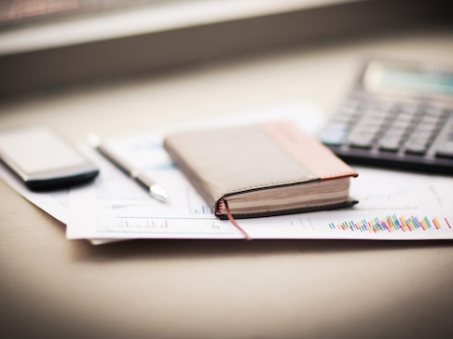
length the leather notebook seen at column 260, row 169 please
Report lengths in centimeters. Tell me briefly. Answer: 13.2 cm, roughly.
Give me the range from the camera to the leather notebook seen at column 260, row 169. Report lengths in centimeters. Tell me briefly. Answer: About 77.4 cm from the camera.
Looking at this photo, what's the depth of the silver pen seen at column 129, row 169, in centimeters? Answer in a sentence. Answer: The camera is 81.4 cm from the silver pen seen at column 129, row 169.
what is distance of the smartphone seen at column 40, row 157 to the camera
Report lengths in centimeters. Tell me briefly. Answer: 81.8 cm, roughly.
